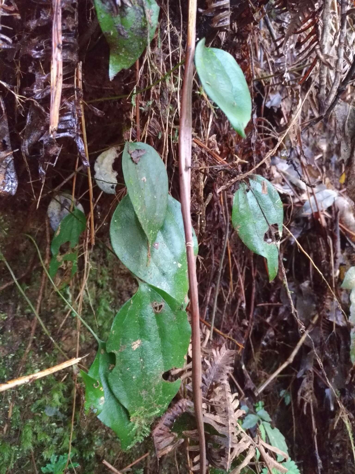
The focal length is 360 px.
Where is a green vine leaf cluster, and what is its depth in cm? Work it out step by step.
Position in the image: (150, 308)
Edge pixels: (126, 448), (154, 152)
Size in pixels = sqrt((154 - 126)**2 + (448 - 152)**2) = 297 px
Physical size ~ 26.7 cm
Depth = focal length * physical size / size in pixels = 360 * 26.7 / 297 = 32.4 cm
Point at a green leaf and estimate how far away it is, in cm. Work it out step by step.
Position in the image: (146, 353)
Edge pixels: (139, 431), (154, 289)
Size in pixels = sqrt((154 - 139)**2 + (431 - 289)**2) = 143 px
Physical size ~ 12.9 cm
Depth = focal length * physical size / size in pixels = 360 * 12.9 / 143 = 32.5 cm
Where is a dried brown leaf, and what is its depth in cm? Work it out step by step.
Position in the image: (165, 428)
Edge pixels: (157, 457), (182, 398)
Size in pixels = sqrt((182 - 157)**2 + (457 - 398)**2) = 64 px
Physical size ~ 6.1 cm
Depth = focal length * physical size / size in pixels = 360 * 6.1 / 64 = 34.3 cm
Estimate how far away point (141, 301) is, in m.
0.33
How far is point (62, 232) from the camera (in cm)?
40.7
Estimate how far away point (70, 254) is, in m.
0.41
